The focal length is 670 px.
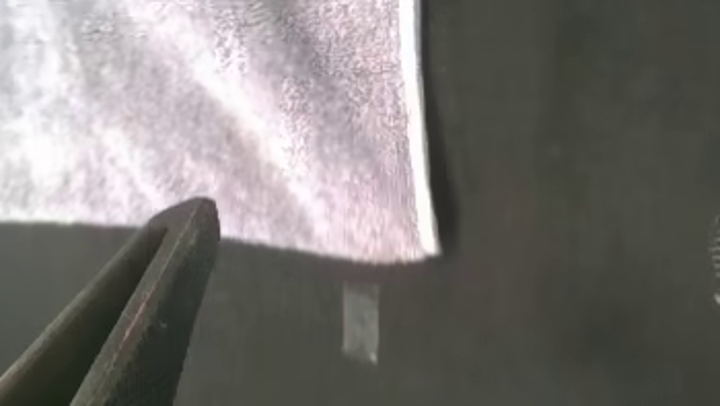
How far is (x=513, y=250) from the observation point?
0.237m

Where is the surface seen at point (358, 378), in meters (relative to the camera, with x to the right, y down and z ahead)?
(0.000, 0.068, 0.258)

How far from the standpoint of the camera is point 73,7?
25.6 cm

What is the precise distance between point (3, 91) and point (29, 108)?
13 millimetres

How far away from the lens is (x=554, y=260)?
0.234 meters

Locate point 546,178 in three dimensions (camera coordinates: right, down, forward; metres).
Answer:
(0.065, -0.008, 0.231)

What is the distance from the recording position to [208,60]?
9.72 inches

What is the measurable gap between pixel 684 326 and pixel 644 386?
2.6cm

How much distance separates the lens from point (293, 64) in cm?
24.0

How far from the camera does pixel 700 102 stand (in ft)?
0.708

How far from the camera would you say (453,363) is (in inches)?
9.75

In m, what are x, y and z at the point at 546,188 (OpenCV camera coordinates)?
(0.065, -0.005, 0.231)

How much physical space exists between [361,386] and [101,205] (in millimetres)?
124

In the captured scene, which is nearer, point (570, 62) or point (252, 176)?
point (570, 62)

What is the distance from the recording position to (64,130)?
266 mm

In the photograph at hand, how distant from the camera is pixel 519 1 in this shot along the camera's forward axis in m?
0.226

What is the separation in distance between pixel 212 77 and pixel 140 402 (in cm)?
17.3

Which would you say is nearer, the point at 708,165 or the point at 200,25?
the point at 708,165

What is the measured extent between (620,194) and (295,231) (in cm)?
11.7

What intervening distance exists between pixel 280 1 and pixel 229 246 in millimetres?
93

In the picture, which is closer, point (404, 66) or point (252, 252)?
point (404, 66)
